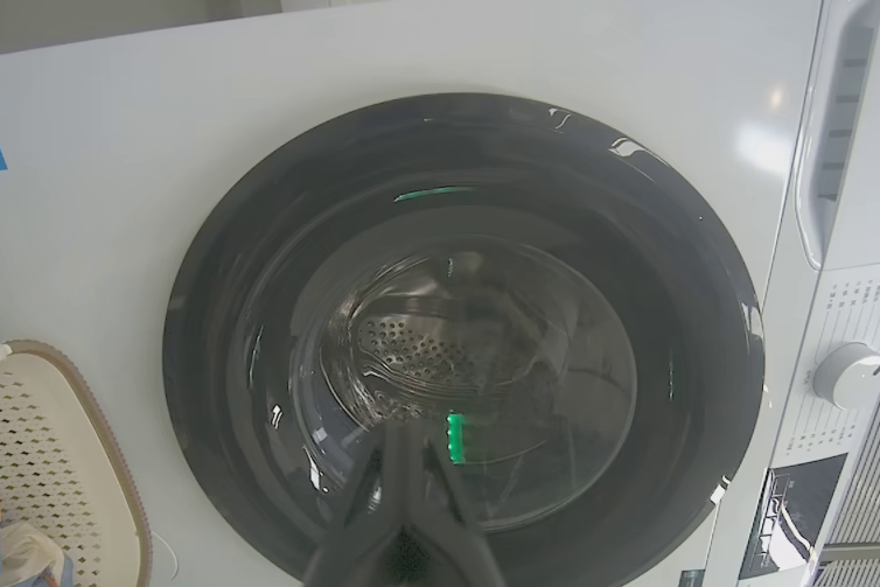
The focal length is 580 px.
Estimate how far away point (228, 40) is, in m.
0.38
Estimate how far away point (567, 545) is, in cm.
54.5
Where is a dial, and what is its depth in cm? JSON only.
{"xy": [847, 375], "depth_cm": 46.8}
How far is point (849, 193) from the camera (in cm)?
41.4
